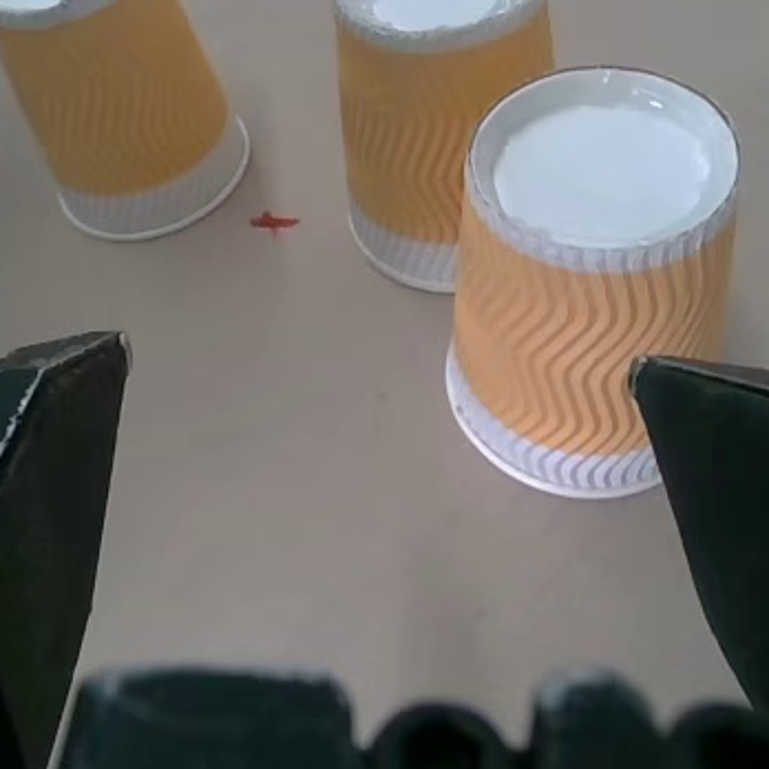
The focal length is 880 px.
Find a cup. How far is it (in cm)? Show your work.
Pixel: (144, 144)
Edges: (26, 116), (192, 33)
Span in the image = √((192 - 26)² + (116 - 33)²) = 186 px
Physical span ≈ 5.9 cm
Depth = focal length · physical span / span in the image = 880 · 5.9 / 186 = 27.9 cm
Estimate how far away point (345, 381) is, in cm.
25.7
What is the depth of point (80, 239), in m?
0.310
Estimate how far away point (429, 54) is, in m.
0.213
